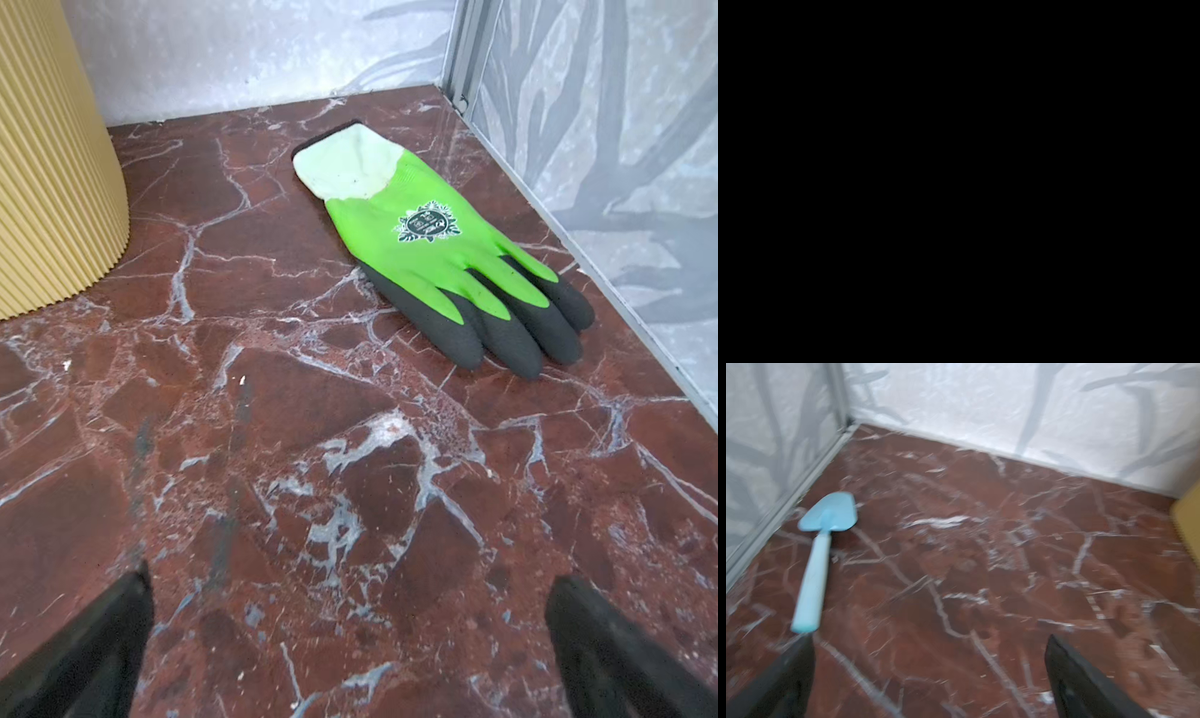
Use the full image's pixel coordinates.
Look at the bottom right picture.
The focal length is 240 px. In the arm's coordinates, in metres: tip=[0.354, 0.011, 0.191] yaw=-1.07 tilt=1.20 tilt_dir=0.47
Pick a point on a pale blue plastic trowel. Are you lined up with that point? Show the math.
Pale blue plastic trowel: at (818, 555)
Going straight down, the gripper lands at: (911, 708)
Offset right in the image ≈ -0.117 m
Offset up in the image ≈ 0.135 m
Image right, in the arm's axes = (cos(yaw), sin(yaw)) = (cos(-1.07), sin(-1.07)) = (0.480, -0.877)
Image up, in the arm's axes = (-sin(yaw), cos(yaw)) = (0.877, 0.480)
Move = offset right × image right + offset up × image up = -0.117 × (0.480, -0.877) + 0.135 × (0.877, 0.480) = (0.062, 0.167) m
Target = tip + move = (0.354, 0.011) + (0.062, 0.167) = (0.416, 0.178) m
Length of the move = √(0.062² + 0.167²) = 0.178 m
Lined up (within 0.02 m)? 0.178 ≥ 0.02, so no
